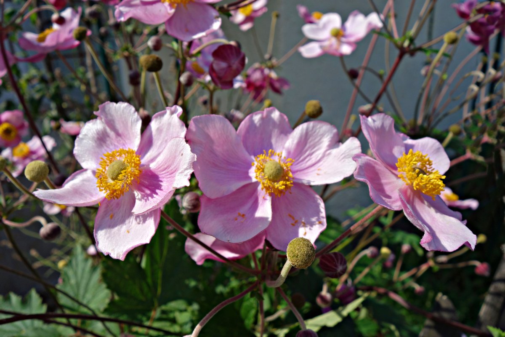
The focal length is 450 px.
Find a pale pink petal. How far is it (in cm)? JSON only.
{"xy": [218, 155], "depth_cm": 16.3}
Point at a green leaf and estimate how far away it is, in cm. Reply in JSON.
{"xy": [83, 284], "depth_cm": 23.1}
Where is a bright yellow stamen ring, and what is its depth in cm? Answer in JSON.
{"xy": [420, 173], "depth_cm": 16.5}
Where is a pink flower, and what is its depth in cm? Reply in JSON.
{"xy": [265, 175], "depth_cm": 16.4}
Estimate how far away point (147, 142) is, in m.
0.164
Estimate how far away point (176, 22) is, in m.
0.184
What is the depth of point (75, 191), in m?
0.158
